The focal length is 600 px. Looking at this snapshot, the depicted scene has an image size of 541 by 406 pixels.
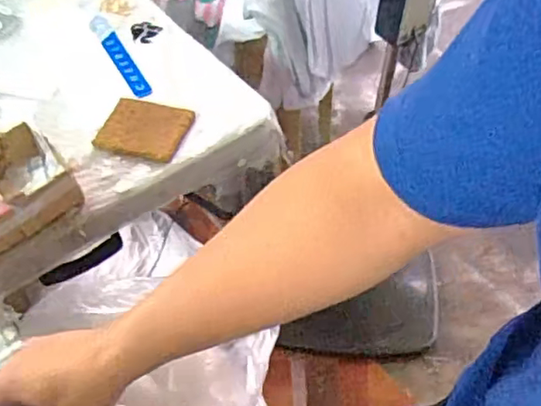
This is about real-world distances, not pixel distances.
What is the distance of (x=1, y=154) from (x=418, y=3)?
62.0 centimetres

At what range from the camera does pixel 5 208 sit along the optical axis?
0.651 meters

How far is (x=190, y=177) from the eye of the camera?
0.779 metres

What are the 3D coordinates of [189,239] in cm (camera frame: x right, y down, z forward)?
(-19.8, 9.0, 144.4)

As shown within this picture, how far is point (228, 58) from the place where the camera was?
1185mm

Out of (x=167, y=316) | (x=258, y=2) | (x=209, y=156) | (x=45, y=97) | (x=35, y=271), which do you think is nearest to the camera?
(x=167, y=316)

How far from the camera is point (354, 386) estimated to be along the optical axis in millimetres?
1317

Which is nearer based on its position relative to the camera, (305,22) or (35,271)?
(35,271)

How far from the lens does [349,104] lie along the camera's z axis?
1.942m

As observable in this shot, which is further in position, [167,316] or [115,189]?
[115,189]

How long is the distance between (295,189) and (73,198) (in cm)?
41.1

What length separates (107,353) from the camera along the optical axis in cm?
39.4

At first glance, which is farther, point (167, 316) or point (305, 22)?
point (305, 22)

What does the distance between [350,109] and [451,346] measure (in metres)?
0.855

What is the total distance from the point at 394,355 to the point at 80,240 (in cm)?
87.5

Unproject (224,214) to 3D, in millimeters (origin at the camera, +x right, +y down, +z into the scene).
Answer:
(-82, 22, 1064)

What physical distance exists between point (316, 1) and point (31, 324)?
0.744m

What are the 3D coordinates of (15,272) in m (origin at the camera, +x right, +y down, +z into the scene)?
(-0.303, 0.083, 0.693)

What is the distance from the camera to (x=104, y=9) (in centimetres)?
100.1

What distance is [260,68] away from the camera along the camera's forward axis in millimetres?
1222

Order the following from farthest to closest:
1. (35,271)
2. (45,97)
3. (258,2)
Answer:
(258,2), (45,97), (35,271)

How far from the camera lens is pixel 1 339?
650mm

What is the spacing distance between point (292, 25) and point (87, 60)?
1.269 ft
